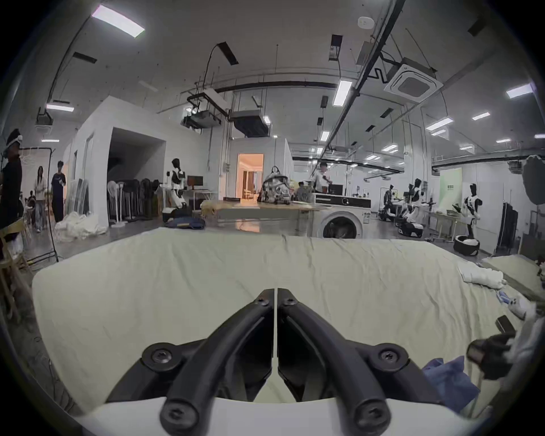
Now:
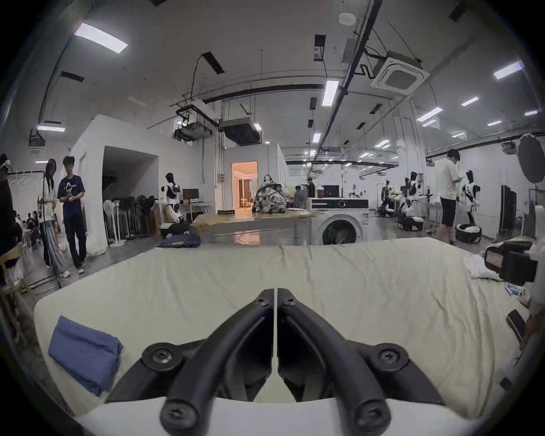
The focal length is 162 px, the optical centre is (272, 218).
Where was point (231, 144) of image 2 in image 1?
[239, 134]
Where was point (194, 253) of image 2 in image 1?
[199, 234]
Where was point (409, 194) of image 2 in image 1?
[411, 200]
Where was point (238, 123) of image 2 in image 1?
[248, 114]
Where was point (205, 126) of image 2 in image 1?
[214, 115]
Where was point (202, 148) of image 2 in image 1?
[210, 137]
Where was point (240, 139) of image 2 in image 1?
[249, 131]
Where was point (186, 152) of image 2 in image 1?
[193, 140]
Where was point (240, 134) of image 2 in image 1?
[249, 126]
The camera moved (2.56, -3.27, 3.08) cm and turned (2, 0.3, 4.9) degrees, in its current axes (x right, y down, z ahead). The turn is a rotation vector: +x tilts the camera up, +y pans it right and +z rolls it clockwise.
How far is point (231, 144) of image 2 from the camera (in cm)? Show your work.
Same point in image 1: (239, 134)
Lens distortion: too large to triangulate
Depth ~ 660.2 cm
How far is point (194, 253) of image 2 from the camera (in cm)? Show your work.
Same point in image 1: (199, 234)
Lens distortion: too large to triangulate
Depth ~ 80.5 cm
